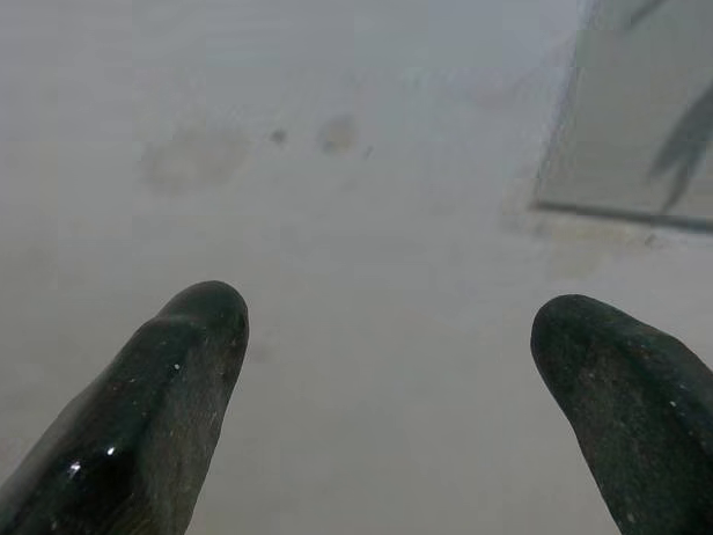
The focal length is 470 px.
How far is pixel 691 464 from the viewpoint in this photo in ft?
0.198

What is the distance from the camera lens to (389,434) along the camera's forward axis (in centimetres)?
45.9

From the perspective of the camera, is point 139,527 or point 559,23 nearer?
point 139,527

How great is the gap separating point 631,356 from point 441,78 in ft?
0.922

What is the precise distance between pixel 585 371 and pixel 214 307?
69 millimetres

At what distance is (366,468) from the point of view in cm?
48.1

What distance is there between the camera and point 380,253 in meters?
0.375

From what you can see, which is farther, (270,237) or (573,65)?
(270,237)

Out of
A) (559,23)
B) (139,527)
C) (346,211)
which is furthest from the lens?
(346,211)

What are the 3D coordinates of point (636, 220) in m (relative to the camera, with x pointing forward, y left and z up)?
(0.352, -0.210, 0.035)

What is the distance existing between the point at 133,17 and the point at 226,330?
1.007 feet

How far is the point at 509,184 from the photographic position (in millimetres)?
345

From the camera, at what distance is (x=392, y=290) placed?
38.9cm

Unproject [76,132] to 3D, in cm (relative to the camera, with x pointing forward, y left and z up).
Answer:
(34.4, 20.3, 9.8)

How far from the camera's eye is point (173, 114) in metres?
0.335

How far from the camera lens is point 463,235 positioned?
36.5 cm

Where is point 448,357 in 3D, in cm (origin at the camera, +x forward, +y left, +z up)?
(41.6, -8.2, -7.9)

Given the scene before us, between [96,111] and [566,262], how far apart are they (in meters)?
0.368

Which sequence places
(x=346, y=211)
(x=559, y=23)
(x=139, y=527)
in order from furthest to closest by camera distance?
(x=346, y=211), (x=559, y=23), (x=139, y=527)

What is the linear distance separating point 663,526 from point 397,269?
317 millimetres

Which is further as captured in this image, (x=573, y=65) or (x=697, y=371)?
(x=573, y=65)

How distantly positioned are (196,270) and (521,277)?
0.866 feet

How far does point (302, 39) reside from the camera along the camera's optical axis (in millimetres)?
311
